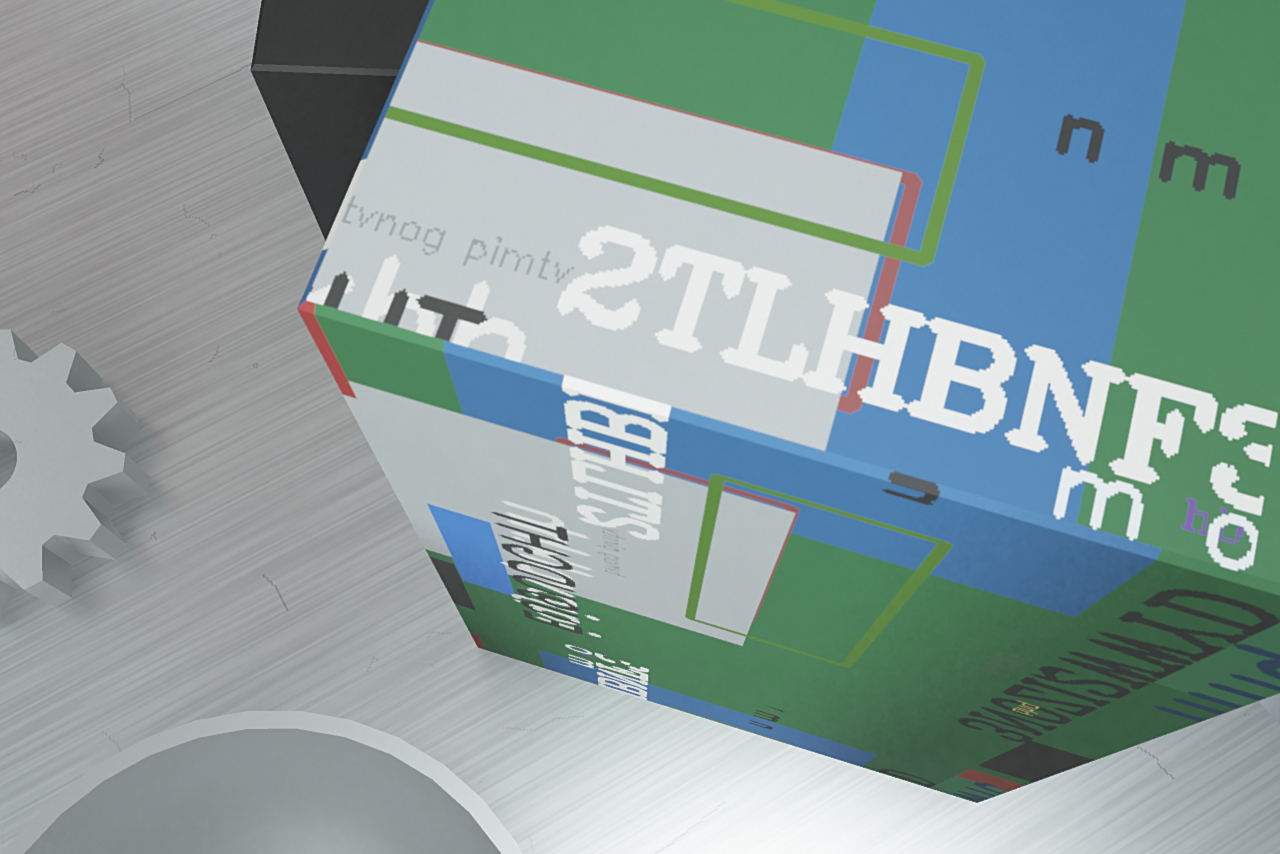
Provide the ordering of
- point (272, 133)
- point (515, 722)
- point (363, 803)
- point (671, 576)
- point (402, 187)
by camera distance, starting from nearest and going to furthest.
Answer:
point (402, 187) < point (671, 576) < point (363, 803) < point (515, 722) < point (272, 133)

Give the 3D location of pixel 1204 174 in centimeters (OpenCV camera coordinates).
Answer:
(5.3, -2.4, 13.1)

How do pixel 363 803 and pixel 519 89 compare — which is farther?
pixel 363 803

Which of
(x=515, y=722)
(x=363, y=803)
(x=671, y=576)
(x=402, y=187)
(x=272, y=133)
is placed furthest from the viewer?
(x=272, y=133)

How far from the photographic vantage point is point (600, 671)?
0.855 ft

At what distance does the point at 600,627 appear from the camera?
0.221 metres

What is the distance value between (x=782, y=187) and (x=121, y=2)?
25.5cm

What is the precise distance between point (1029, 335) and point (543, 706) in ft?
0.564

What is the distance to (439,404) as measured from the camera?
0.140 metres

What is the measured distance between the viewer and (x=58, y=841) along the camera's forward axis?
9.29 inches

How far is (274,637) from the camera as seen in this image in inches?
11.03

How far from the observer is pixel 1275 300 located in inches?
5.00

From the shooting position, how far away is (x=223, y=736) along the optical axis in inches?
9.38

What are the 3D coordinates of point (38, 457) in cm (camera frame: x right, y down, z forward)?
(-11.9, 0.6, 27.7)

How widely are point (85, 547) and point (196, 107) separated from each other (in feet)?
0.351

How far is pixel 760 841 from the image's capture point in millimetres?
268

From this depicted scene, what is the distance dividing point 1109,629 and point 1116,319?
34mm

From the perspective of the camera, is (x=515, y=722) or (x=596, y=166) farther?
(x=515, y=722)

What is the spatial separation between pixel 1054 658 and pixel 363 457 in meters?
0.172

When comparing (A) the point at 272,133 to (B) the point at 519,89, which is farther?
(A) the point at 272,133

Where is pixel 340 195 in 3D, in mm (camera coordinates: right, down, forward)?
(-59, -46, 277)

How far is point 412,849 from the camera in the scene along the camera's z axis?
25.5 cm

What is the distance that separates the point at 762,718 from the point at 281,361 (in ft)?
0.421
